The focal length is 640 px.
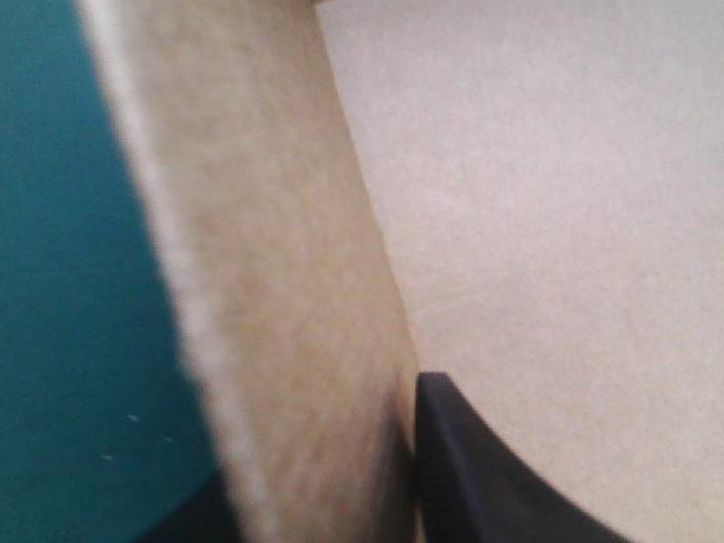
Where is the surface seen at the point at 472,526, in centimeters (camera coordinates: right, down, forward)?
(1.2, 2.8, 7.2)

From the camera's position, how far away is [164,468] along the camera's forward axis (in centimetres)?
17.5

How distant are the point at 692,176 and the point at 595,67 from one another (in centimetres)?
3.6

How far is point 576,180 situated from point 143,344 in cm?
11.7

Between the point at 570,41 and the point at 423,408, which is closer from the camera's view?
the point at 423,408

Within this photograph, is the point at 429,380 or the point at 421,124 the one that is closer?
the point at 429,380

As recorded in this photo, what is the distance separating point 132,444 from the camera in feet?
0.569

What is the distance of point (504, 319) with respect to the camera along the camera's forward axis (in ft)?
0.543

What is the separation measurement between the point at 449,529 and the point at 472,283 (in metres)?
0.097

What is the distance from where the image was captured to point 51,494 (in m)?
0.177

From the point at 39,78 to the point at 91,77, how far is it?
12 mm

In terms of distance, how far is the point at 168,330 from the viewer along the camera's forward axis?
16.6 centimetres

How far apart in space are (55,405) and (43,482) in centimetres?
2.3

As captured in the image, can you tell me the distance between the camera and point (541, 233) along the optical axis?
0.528 feet

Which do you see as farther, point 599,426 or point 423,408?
point 599,426

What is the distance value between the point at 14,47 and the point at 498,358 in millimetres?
140

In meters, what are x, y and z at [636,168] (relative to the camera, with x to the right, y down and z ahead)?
(0.067, -0.025, 0.158)

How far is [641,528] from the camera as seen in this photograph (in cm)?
17.8

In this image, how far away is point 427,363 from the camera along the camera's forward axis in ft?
0.551

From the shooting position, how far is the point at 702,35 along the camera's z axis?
15.1 centimetres

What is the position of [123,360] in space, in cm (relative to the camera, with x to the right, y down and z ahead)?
(-6.2, 2.3, 16.8)
